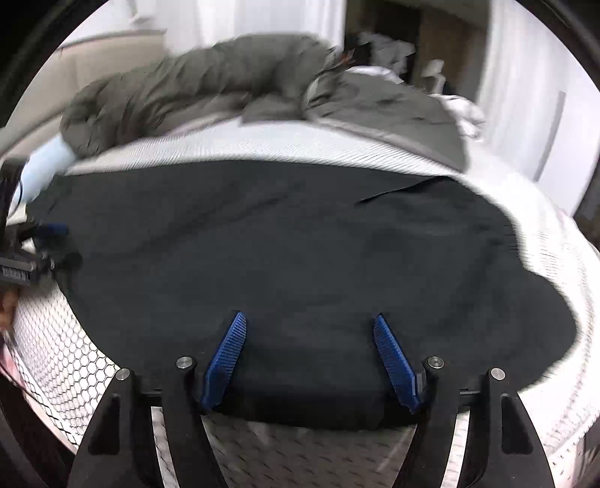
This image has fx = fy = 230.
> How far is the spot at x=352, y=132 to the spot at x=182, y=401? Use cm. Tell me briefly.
Close to 61.1 cm.
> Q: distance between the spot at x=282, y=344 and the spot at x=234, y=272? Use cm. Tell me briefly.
Around 6.7 cm.
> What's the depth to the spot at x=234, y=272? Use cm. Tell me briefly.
Looks like 17.1 cm.
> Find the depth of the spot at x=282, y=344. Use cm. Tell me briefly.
Estimated at 14.0 cm.
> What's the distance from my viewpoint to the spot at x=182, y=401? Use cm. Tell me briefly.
5.6 cm.
